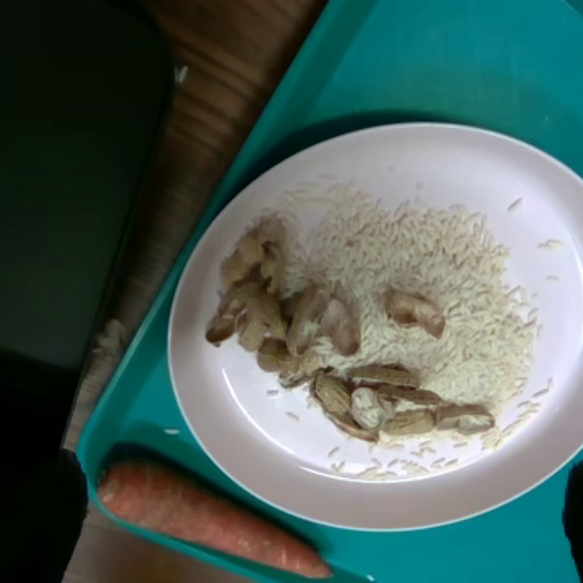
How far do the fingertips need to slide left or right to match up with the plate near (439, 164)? Should be 4.1cm to the right.
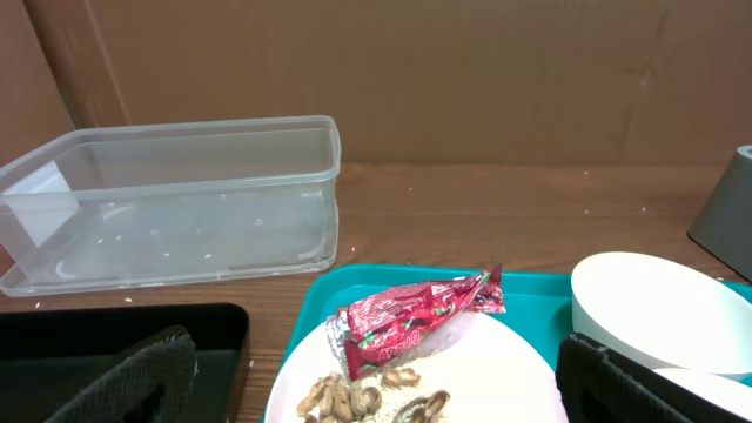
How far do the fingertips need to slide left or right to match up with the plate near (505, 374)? Should be 9.1cm to the right.
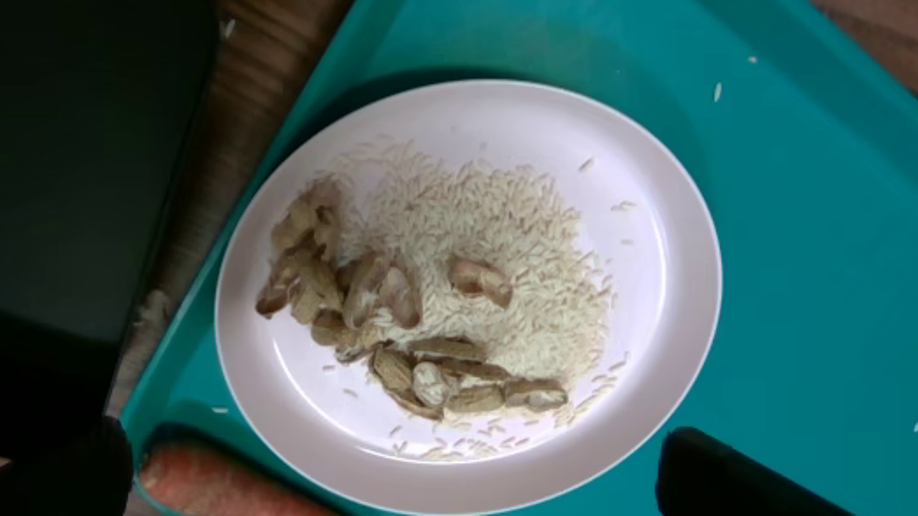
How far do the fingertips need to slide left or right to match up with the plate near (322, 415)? Should be 3.1cm to the left.
